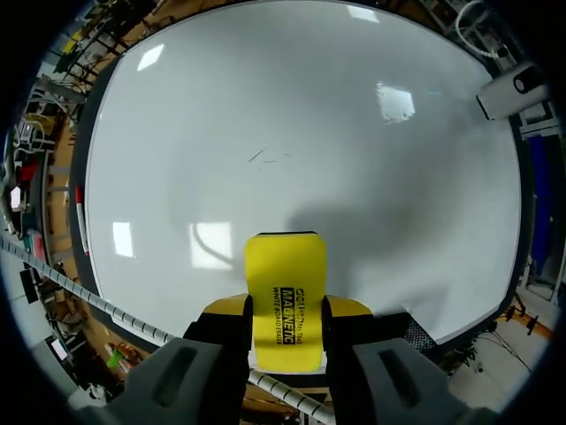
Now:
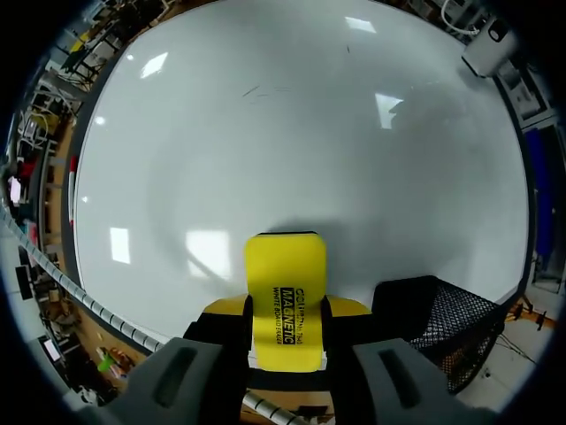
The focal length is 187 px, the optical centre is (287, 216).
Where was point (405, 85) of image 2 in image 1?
[411, 137]
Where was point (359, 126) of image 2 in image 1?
[359, 196]
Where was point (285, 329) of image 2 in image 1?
moved
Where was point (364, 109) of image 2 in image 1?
[366, 176]
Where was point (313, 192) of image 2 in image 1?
hidden
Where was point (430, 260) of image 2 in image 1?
[406, 301]
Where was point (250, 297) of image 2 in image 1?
on the gripper
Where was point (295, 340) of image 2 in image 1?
moved
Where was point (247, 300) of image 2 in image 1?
on the gripper
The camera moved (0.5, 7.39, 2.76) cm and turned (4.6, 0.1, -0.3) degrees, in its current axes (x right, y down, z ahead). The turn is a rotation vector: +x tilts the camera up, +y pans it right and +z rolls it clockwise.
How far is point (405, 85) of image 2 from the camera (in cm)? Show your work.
Same point in image 1: (411, 137)
Lens distortion: too large to triangulate
Depth: about 13.8 cm
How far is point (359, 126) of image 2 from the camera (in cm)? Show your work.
Same point in image 1: (359, 196)
Lens distortion: too large to triangulate
Depth: about 14.1 cm
